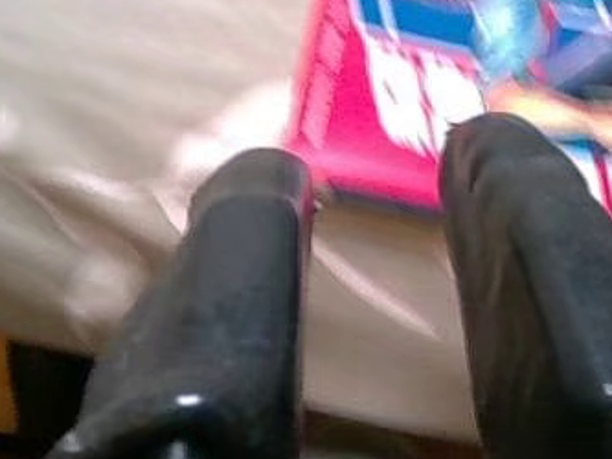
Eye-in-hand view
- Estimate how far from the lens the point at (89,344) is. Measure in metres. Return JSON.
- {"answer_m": 0.28}
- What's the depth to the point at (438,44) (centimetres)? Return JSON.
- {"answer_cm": 25}
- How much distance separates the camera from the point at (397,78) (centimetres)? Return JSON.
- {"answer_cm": 24}
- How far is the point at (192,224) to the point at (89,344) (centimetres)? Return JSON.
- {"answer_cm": 22}
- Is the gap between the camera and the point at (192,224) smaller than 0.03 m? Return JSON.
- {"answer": false}
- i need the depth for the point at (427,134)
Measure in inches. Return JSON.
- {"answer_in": 10}
